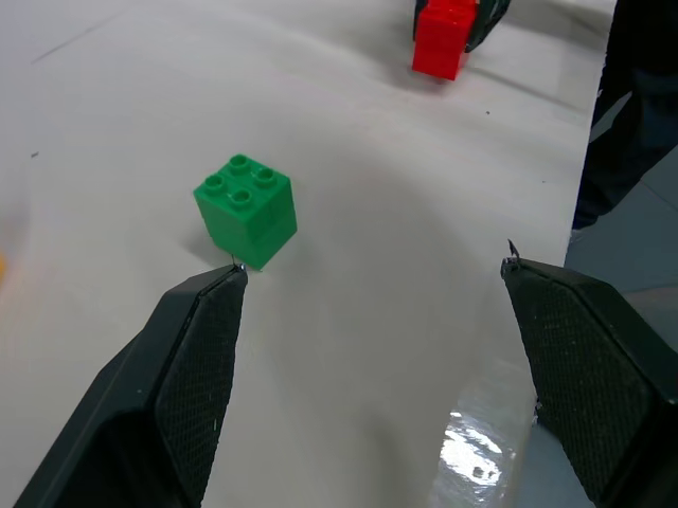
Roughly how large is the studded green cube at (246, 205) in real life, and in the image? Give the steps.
True size ~ 4.7 cm
Endpoints: (214, 173), (284, 243)
Size in pixels = sqrt((284 - 214)**2 + (243 - 173)**2) = 99 px
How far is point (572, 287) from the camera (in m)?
0.076
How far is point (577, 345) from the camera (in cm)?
7.2
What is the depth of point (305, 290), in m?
0.200
